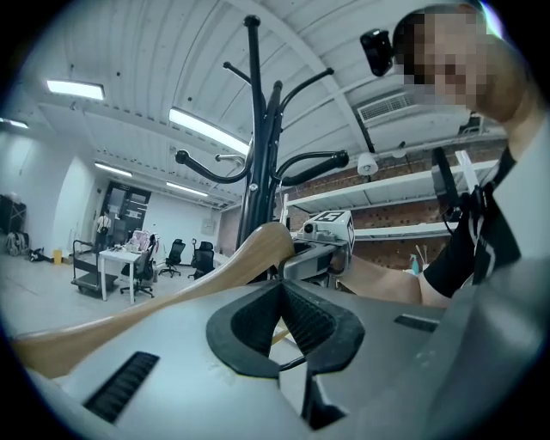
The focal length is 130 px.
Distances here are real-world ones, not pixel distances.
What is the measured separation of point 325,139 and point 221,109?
1.612 m

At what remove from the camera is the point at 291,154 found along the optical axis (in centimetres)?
228.0

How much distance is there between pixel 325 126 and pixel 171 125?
2488 millimetres

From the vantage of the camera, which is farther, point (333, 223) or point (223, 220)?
point (223, 220)

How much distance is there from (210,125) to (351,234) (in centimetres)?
182.5

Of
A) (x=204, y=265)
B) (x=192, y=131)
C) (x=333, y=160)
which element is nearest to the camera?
(x=333, y=160)

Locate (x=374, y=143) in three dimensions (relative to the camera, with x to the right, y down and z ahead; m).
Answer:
(1.271, -0.996, 1.349)

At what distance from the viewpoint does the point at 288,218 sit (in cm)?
186.4

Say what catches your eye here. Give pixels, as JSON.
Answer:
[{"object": "hanger", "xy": [173, 301]}]

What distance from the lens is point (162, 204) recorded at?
394.4 cm

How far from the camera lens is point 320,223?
0.249m

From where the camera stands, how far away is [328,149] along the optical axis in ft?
6.603

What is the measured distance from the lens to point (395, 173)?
1.379 metres

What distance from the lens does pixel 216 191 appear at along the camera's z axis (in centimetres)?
398.1

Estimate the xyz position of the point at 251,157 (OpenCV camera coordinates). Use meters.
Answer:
(-0.047, -0.107, 0.211)

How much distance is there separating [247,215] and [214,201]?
5.092 metres

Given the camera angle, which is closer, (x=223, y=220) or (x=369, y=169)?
(x=369, y=169)

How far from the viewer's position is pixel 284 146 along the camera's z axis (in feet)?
6.937
